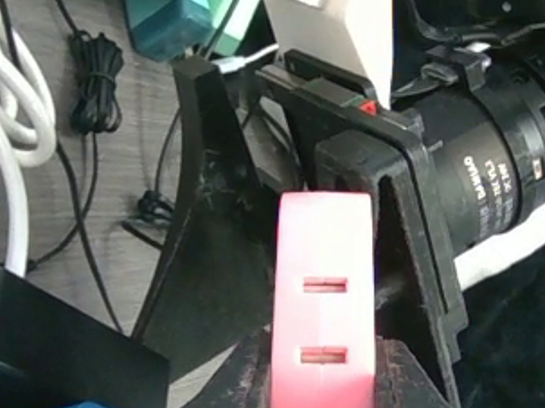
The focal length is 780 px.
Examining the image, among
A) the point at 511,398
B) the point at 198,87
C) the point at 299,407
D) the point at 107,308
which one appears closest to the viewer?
the point at 299,407

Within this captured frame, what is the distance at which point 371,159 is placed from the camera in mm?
175

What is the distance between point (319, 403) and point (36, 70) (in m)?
0.279

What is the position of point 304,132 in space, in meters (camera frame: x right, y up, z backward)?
(0.010, 0.020, -0.221)

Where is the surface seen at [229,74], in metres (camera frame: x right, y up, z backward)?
(-0.013, 0.042, -0.259)

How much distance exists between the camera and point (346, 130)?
19.3 cm

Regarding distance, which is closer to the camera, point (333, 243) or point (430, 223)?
point (333, 243)

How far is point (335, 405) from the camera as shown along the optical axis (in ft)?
0.378

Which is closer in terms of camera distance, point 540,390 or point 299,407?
point 299,407

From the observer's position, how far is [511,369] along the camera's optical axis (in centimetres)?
47.7

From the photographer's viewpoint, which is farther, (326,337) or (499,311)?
(499,311)

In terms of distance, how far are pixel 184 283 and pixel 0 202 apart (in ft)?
0.328

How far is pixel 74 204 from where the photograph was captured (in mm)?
344

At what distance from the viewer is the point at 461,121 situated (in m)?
0.233

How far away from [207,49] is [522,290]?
0.240m

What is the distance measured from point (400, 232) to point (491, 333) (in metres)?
0.325

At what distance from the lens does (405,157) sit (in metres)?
0.174

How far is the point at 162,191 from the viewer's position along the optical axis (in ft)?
1.365

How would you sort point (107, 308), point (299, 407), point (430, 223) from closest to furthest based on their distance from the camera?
point (299, 407) → point (430, 223) → point (107, 308)

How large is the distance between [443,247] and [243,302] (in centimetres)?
11.7

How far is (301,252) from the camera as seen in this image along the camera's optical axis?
0.434 feet

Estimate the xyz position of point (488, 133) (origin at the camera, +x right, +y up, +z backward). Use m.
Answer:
(0.065, 0.021, -0.232)

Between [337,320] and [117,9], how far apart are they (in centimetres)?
35.6
